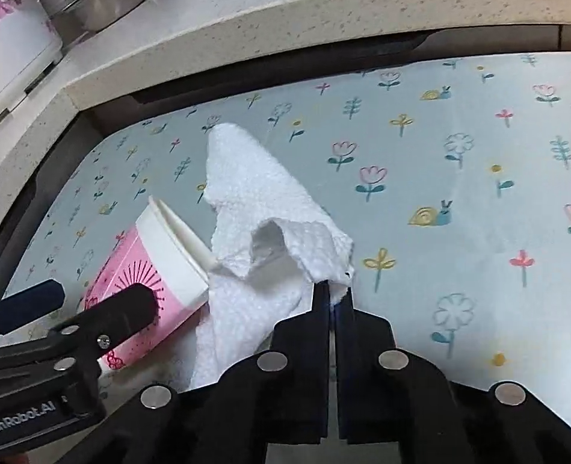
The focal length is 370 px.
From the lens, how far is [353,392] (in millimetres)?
77

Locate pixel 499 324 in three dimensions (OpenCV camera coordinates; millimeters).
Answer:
(80, 37, 123)

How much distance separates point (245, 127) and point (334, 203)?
4.58 inches

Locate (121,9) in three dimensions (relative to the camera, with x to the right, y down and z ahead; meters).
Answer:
(-0.290, -0.359, 0.502)

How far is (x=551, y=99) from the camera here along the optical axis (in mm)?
171

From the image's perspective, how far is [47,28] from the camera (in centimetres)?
47.4

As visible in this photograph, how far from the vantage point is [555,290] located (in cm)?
11.8

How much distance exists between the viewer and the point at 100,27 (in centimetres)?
51.6

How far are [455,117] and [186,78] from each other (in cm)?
23.8

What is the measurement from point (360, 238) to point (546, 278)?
0.287 ft

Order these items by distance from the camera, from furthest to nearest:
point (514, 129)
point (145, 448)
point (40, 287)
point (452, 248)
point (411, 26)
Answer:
point (411, 26) > point (40, 287) > point (514, 129) > point (452, 248) > point (145, 448)

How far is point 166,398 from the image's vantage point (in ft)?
0.235

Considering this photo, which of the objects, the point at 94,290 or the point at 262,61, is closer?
the point at 94,290

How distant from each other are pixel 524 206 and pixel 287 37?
0.663ft

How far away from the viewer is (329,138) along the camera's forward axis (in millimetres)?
226

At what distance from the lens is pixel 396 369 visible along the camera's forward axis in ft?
0.250

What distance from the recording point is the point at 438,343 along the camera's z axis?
0.427 feet

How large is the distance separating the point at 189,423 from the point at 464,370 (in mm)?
98

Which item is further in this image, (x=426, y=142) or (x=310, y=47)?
(x=310, y=47)

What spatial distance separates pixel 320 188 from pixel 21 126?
0.383m

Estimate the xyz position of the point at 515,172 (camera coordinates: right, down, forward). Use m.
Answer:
(0.113, -0.028, 0.157)

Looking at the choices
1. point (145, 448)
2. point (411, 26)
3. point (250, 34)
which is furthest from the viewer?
point (250, 34)

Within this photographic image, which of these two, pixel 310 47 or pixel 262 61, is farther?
pixel 262 61
